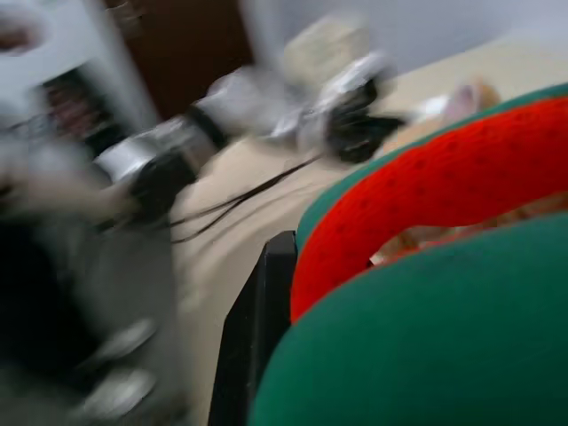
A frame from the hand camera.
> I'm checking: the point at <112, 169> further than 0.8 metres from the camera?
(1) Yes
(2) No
(2)
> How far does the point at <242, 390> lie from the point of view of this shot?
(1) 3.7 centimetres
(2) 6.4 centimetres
(2)
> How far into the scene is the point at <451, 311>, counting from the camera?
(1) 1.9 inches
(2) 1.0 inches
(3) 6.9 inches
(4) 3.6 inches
(1)
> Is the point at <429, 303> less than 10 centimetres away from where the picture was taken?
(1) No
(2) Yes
(2)
